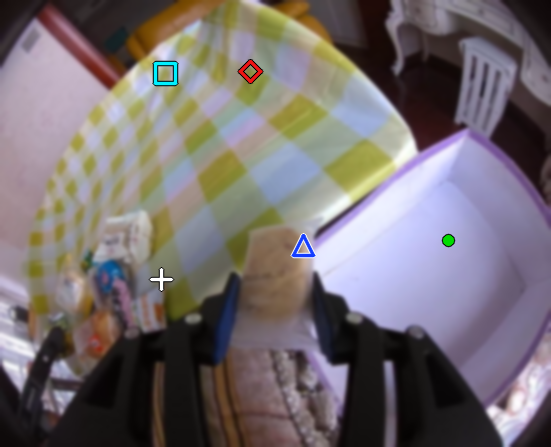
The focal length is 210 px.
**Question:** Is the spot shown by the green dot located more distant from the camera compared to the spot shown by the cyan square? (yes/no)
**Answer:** No.

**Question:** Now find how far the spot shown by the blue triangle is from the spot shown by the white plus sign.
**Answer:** It comes to 185 mm.

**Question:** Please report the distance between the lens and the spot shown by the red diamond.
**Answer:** Its depth is about 259 mm.

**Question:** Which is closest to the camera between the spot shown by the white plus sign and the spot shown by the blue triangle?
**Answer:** It's the spot shown by the blue triangle.

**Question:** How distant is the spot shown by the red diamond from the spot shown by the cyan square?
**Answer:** About 331 mm, straight-line.

